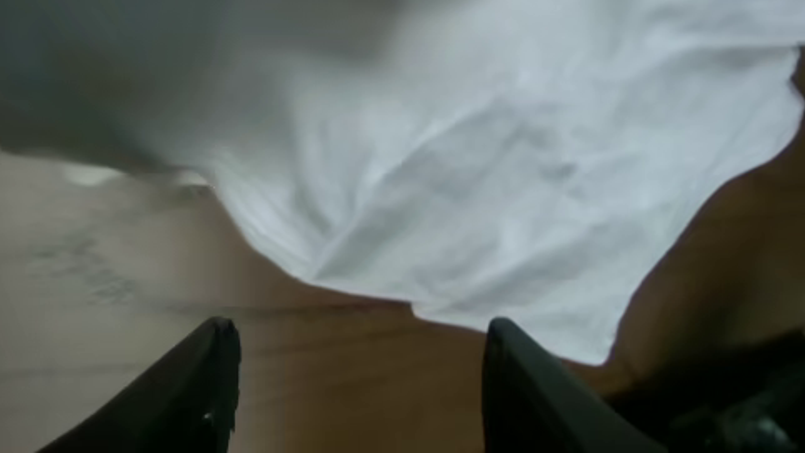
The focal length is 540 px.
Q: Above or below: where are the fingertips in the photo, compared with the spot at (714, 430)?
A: above
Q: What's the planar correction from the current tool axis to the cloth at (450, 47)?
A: right: 3.1 centimetres, then up: 2.8 centimetres
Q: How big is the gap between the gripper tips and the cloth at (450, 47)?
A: ~10.3 centimetres
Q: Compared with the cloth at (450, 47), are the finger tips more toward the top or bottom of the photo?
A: bottom
